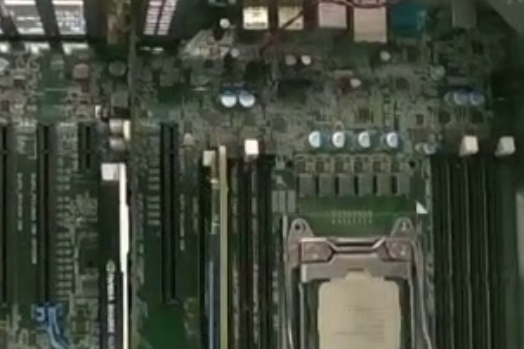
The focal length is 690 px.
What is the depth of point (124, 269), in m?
0.278
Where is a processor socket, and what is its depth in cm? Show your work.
Position in the image: (353, 316)
Edge pixels: (285, 319), (425, 319)
Size in pixels = 425 - 285 = 140 px
Real size ≈ 7.4 cm
Distance = focal length · real size / size in pixels = 690 · 7.4 / 140 = 36.5 cm
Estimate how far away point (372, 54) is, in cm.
36.4
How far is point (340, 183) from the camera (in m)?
0.354
